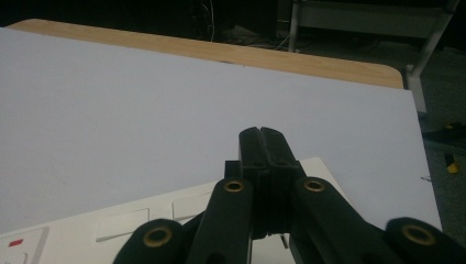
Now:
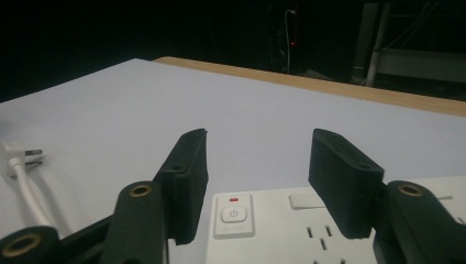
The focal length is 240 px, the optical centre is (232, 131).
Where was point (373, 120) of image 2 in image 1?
[250, 90]
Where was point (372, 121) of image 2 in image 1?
[248, 91]
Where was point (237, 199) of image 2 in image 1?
[21, 241]
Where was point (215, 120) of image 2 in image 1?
[65, 108]
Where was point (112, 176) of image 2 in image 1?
out of view
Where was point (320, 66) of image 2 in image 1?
[246, 21]
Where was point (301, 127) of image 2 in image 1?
[168, 107]
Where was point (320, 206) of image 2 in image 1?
[134, 230]
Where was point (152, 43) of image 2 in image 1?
out of view
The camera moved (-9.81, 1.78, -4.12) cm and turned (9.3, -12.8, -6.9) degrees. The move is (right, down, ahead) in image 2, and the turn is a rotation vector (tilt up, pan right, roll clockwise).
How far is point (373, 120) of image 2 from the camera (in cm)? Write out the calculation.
Same point in image 1: (250, 90)
Lens distortion: small
Without the rotation = (250, 90) rotated by (-9.3, 12.8, 6.9) degrees = (308, 134)
Disparity in x = 308 - 373 = -65 px
Pixels from centre = 308 - 232 = 76 px
Depth = (focal length * move right - pixels from centre * move ahead) / disparity = (240 * (-9.81) - 76 * (-4.12)) / (-65) = (-2354.4 - (-313.12)) / (-65) = -2041.28 / (-65) = 31.4 cm
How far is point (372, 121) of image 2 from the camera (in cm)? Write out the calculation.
Same point in image 1: (248, 91)
Lens distortion: small
Without the rotation = (248, 91) rotated by (-9.3, 12.8, 6.9) degrees = (306, 135)
Disparity in x = 306 - 372 = -66 px
Pixels from centre = 306 - 232 = 74 px
Depth = (focal length * move right - pixels from centre * move ahead) / disparity = (240 * (-9.81) - 74 * (-4.12)) / (-66) = (-2354.4 - (-304.88)) / (-66) = -2049.52 / (-66) = 31.1 cm
